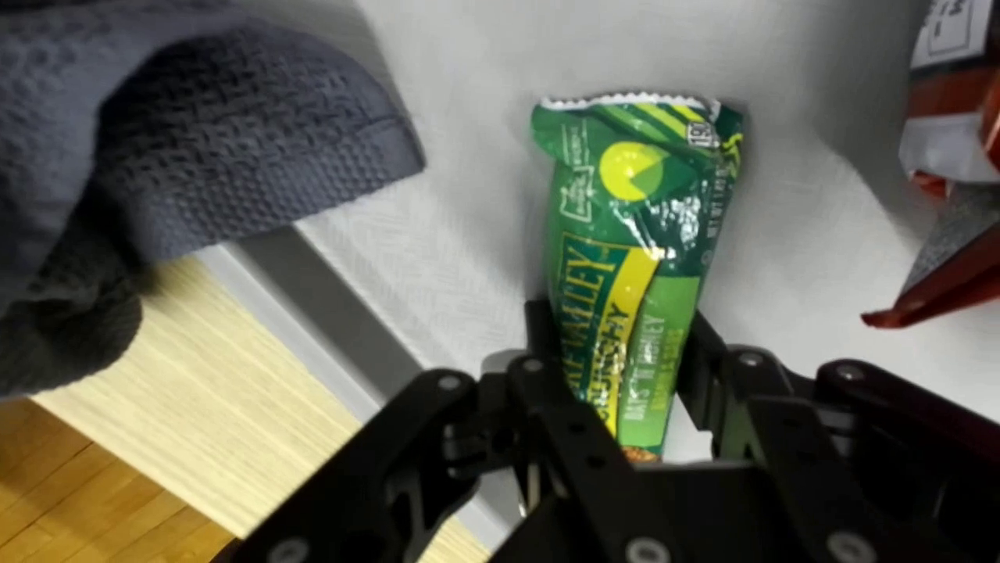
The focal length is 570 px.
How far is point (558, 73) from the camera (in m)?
0.14
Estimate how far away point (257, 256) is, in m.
0.16
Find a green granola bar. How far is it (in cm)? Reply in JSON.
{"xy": [648, 210], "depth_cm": 13.1}
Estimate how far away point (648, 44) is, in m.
0.14
